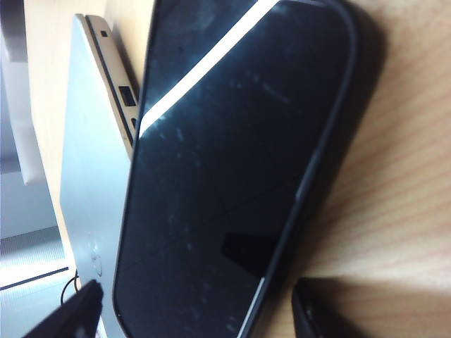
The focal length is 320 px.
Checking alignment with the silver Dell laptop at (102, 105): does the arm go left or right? Left
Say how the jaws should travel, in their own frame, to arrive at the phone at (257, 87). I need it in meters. Right: 0.016 m, up: 0.057 m, forward: 0.017 m
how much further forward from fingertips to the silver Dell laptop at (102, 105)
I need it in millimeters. 104 mm
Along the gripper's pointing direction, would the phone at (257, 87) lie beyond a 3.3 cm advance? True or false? False
